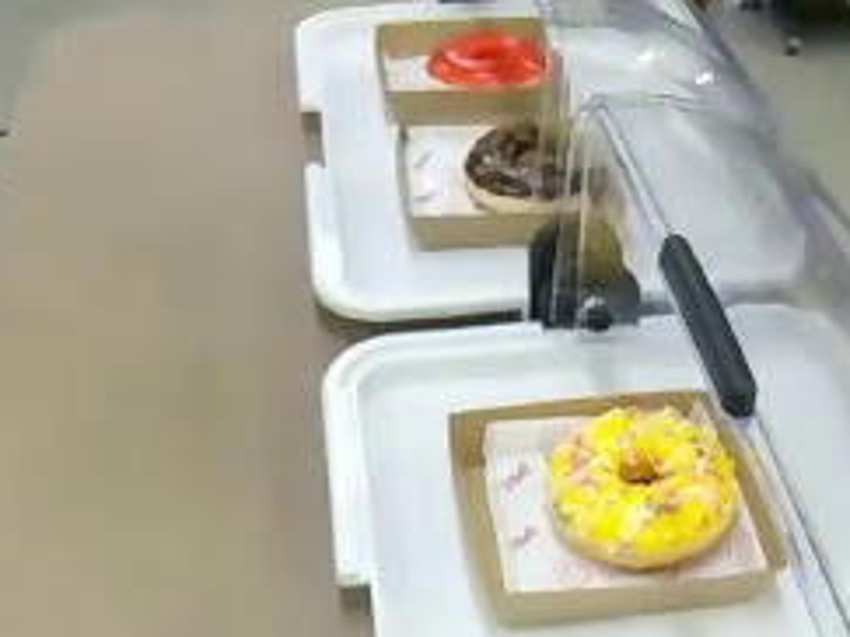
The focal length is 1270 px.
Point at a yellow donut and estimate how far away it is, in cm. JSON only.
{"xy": [645, 491], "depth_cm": 59.6}
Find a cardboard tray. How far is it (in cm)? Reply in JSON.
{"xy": [743, 561], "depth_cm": 58.4}
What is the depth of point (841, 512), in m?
0.375
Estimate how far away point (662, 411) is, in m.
0.642
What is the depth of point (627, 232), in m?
0.652
